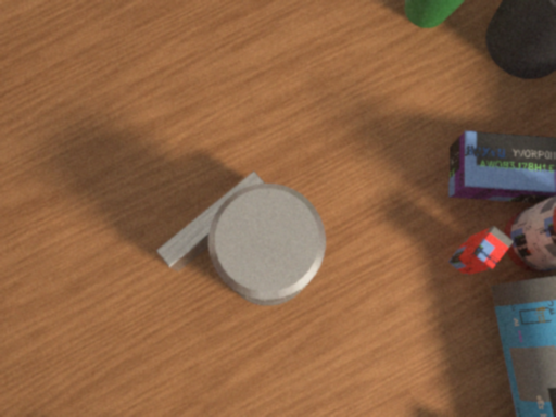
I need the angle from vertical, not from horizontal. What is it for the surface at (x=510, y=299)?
Approx. 27 deg.

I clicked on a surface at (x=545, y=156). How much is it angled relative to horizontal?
Approx. 0 deg.

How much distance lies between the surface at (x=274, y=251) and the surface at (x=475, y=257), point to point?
Approx. 15.5 cm.

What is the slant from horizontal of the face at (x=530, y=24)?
Approx. 88 deg.

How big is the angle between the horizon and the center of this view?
Approx. 79 deg.

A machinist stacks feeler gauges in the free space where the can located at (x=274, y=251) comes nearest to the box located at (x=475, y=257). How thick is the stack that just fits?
Approx. 10.5 cm.

